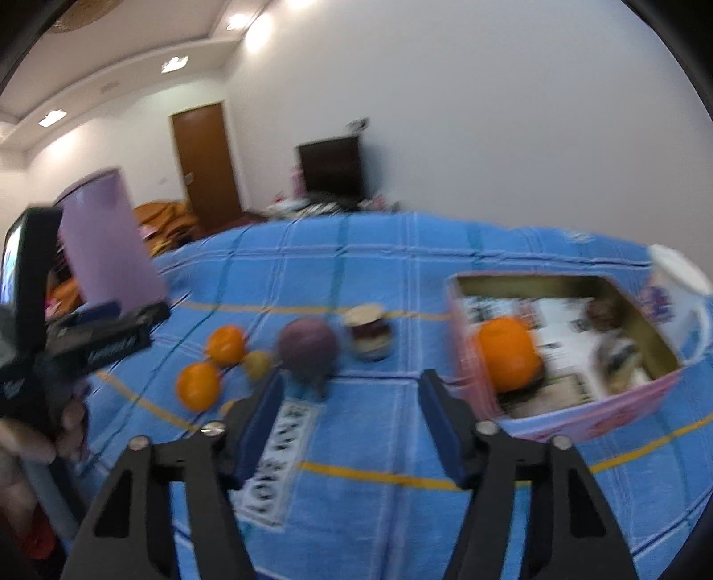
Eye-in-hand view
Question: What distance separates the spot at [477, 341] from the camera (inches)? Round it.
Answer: 6 in

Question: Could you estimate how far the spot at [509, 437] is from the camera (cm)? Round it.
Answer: 6 cm

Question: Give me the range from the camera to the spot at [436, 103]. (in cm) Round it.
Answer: 107 cm

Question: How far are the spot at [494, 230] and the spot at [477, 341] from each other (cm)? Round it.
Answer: 20 cm

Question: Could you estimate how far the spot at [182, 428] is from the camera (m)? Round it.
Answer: 0.17 m

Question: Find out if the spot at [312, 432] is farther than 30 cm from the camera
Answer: no

